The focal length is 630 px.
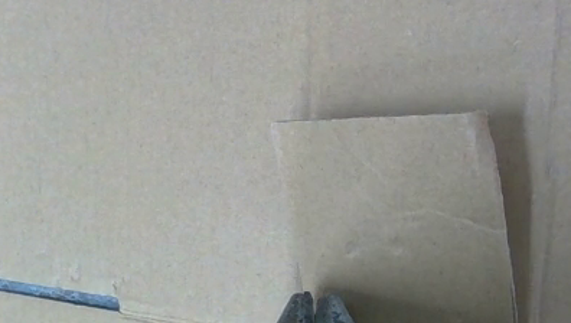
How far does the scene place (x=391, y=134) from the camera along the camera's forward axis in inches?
5.70

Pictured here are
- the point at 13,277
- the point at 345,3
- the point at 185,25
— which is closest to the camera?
the point at 345,3

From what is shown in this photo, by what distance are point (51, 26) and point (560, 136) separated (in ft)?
0.50

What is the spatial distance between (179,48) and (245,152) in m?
0.04

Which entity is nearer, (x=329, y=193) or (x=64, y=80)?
(x=329, y=193)

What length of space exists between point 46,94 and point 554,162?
150 millimetres

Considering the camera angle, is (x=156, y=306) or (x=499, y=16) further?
(x=156, y=306)

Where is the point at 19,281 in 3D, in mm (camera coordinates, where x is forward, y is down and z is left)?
(206, 40, 87)

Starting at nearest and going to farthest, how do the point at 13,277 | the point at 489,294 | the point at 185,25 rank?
the point at 489,294, the point at 185,25, the point at 13,277

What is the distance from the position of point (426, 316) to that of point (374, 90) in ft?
0.18

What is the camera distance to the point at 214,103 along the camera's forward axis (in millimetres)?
174

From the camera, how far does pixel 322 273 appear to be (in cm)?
15.6

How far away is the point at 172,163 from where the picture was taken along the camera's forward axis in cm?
18.0

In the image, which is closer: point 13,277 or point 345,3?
point 345,3

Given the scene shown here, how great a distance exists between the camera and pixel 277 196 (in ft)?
0.54

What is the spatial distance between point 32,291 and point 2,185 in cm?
3.6

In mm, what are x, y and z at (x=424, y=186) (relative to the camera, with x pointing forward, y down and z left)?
(141, 6, -32)

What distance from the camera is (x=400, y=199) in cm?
14.4

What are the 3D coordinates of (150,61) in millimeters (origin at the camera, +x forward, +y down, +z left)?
(184, -28, 38)

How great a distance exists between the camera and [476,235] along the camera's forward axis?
13.5cm

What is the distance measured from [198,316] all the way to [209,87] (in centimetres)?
6.4

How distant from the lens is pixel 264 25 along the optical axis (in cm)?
16.8

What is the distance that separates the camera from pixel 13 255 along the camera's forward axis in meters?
0.21
